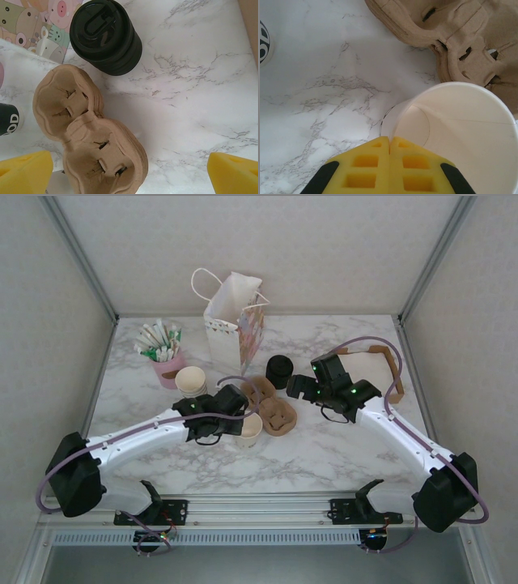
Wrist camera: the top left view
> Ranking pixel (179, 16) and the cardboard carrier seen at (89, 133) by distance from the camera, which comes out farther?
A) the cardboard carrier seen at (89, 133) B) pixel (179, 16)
B
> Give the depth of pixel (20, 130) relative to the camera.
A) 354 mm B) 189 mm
A
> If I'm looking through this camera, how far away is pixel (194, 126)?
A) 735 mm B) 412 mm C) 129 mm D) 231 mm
D
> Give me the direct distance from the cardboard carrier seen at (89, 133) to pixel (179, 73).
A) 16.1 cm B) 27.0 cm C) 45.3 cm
A
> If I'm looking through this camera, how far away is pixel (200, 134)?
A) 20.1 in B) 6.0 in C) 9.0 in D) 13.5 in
C
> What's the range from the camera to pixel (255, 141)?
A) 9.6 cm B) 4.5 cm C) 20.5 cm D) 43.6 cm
C
